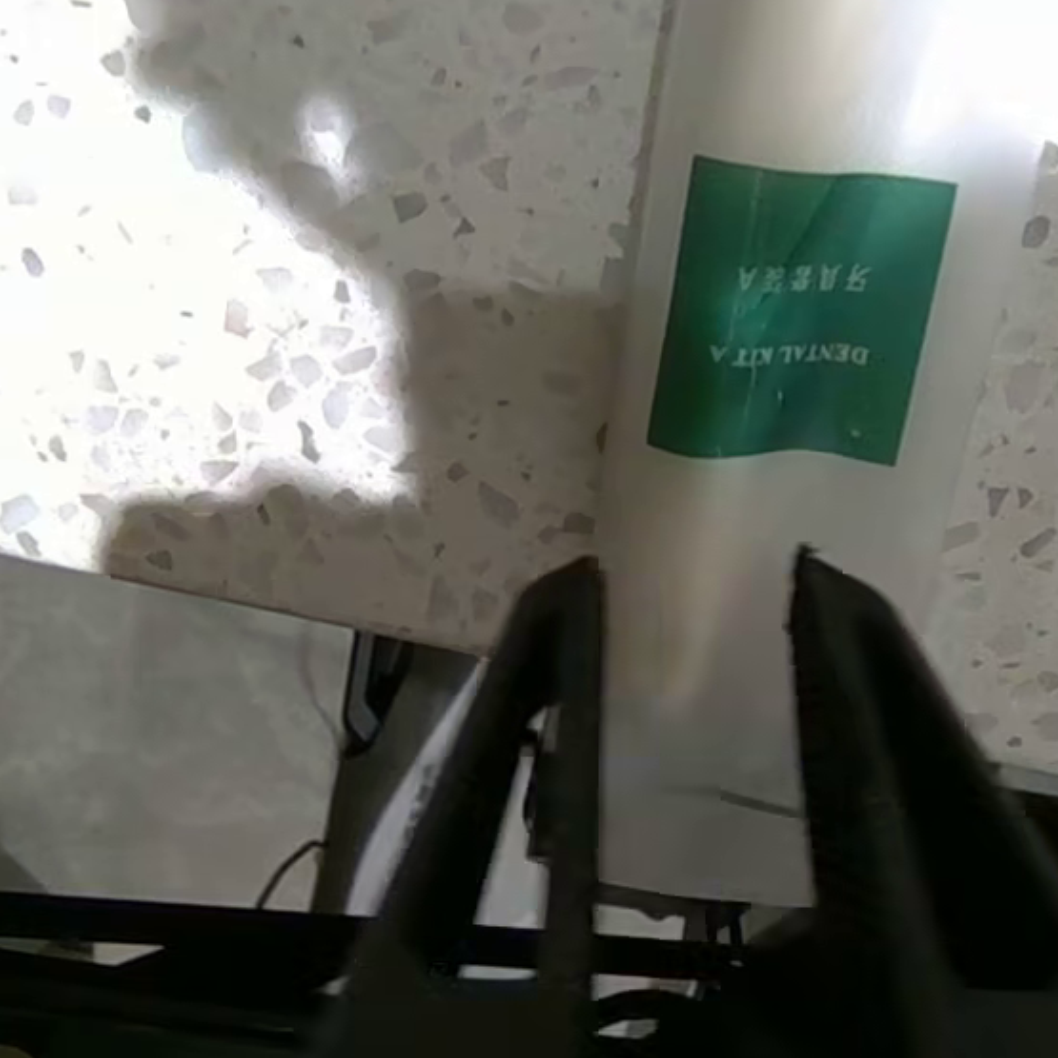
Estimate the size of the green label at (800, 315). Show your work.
True span ≈ 2.7 cm
Edges: (778, 449), (824, 173)
Apparent span = √((824 - 778)² + (449 - 173)²) = 280 px
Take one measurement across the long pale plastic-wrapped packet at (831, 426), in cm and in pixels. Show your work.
True span ≈ 3.9 cm
Edges: (617, 395), (964, 446)
Apparent span = √((964 - 617)² + (446 - 395)²) = 351 px
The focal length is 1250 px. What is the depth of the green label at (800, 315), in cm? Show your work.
Distance = focal length · true span / apparent span = 1250 · 2.7 / 280 = 12.1 cm
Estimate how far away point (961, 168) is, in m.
0.126
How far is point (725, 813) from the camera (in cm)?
14.9
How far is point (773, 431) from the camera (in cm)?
13.1
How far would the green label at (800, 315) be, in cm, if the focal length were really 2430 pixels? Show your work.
Distance = focal length · true span / apparent span = 2430 · 2.7 / 280 = 23.4 cm
